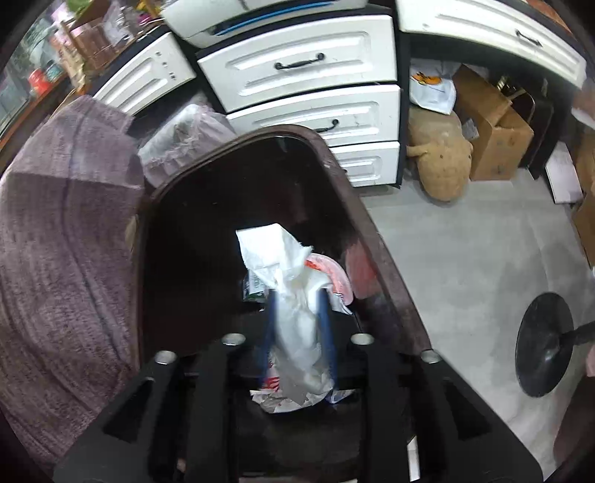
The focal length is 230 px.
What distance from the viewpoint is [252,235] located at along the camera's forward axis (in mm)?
142

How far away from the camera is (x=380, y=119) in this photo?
0.488m

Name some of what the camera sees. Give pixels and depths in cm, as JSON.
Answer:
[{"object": "crumpled white tissue", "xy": [293, 293], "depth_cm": 11.2}, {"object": "open dark brown trash bin", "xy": [375, 237], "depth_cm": 13.1}]

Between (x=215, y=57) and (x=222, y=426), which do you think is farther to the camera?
(x=215, y=57)

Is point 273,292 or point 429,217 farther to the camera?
point 429,217

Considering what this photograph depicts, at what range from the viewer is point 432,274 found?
58.6cm

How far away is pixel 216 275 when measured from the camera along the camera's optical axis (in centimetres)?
32.4

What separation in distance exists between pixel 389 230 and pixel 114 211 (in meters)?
0.701

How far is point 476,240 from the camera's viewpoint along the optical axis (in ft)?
1.914

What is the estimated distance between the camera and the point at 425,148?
56.5cm

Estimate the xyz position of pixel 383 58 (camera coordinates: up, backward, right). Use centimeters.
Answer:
(39.3, -35.2, 18.3)

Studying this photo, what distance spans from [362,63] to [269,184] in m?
0.377

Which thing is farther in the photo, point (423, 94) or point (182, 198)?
point (423, 94)

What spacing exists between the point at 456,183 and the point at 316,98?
48.9 cm

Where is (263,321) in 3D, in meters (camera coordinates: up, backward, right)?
(-0.034, -0.090, -0.015)

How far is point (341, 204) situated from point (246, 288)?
25.8 centimetres

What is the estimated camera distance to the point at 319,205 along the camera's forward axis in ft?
0.835

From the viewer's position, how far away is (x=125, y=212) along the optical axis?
0.178 m
